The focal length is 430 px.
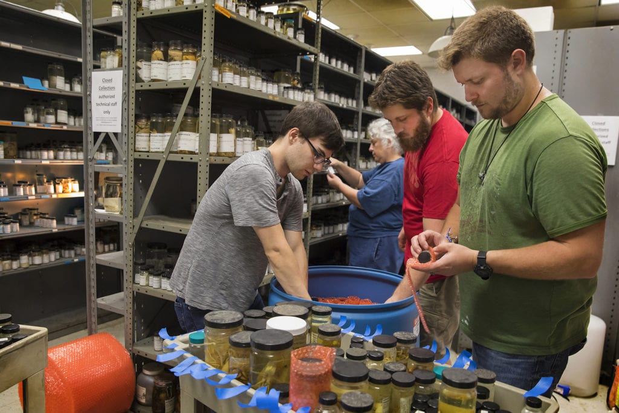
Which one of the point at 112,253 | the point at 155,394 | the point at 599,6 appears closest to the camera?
the point at 155,394

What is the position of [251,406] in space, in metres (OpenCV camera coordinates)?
(-0.12, 0.42, 0.89)

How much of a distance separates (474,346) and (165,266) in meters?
1.81

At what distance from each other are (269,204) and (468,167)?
0.70 metres

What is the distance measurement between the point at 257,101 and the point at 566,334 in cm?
233

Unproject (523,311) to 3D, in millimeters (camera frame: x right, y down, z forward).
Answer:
(626, 307, 1249)

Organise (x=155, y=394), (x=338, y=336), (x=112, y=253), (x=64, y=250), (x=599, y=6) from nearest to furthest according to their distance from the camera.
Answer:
(x=338, y=336) → (x=155, y=394) → (x=112, y=253) → (x=64, y=250) → (x=599, y=6)

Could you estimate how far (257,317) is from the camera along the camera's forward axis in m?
1.15

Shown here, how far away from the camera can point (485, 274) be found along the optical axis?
3.93 ft

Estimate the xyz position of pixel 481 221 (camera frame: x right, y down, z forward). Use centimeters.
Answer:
(53, 4, 132)

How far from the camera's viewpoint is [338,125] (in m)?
1.79

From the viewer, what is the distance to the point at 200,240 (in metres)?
1.70

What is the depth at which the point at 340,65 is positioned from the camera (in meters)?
4.63

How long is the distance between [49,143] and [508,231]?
4553mm

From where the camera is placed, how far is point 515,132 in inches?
48.8

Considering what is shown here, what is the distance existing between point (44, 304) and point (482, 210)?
4.61 m

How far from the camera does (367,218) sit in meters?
3.38

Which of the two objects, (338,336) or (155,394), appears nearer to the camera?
(338,336)

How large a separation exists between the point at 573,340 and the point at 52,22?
17.0 ft

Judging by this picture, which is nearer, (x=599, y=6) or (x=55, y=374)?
(x=55, y=374)

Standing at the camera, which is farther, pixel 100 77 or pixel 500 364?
pixel 100 77

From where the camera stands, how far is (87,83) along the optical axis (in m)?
2.77

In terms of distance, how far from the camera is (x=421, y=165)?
77.8 inches
